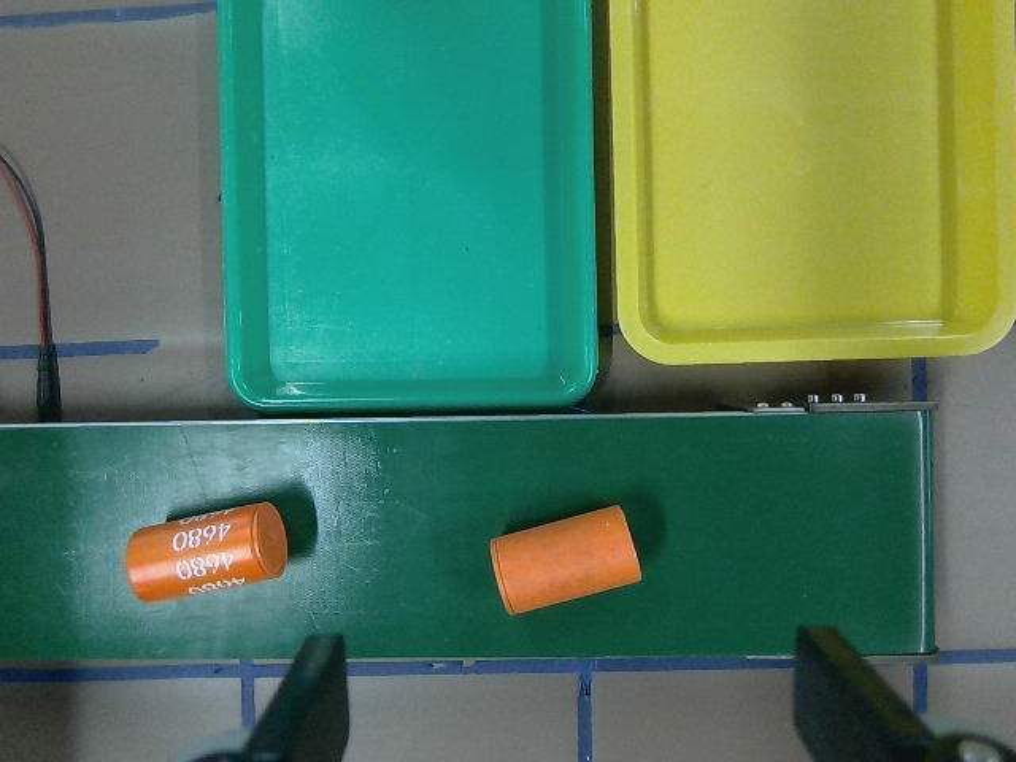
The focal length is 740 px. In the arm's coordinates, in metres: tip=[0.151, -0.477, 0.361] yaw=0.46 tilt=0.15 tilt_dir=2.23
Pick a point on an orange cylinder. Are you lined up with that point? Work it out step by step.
Orange cylinder: at (577, 556)
Spot straight below the gripper: (548, 491)
Error right in the image: about 0.016 m
Error up in the image: about -0.036 m
Image right, in the arm's axes = (cos(yaw), sin(yaw)) = (cos(0.46), sin(0.46)) = (0.896, 0.444)
Image up, in the arm's axes = (-sin(yaw), cos(yaw)) = (-0.444, 0.896)
Move = error right * image right + error up * image up = 0.016 * (0.896, 0.444) + (-0.036) * (-0.444, 0.896) = (0.030, -0.025) m
Goal = tip + move = (0.151, -0.477) + (0.030, -0.025) = (0.181, -0.502) m
Length of the move = sqrt(0.030^2 + (-0.025)^2) = 0.039 m
Lined up (within 0.02 m)? 0.039 >= 0.02, so no
